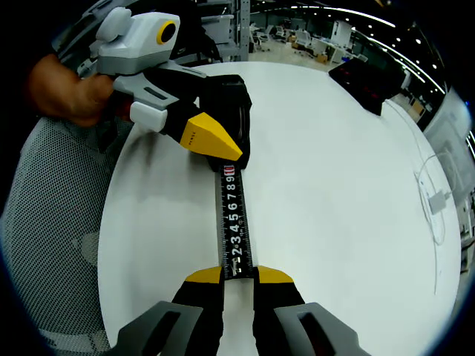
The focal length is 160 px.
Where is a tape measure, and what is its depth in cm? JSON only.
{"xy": [236, 257], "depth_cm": 11.1}
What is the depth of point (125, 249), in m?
0.129
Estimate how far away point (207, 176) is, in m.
0.168
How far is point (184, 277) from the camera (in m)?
0.121
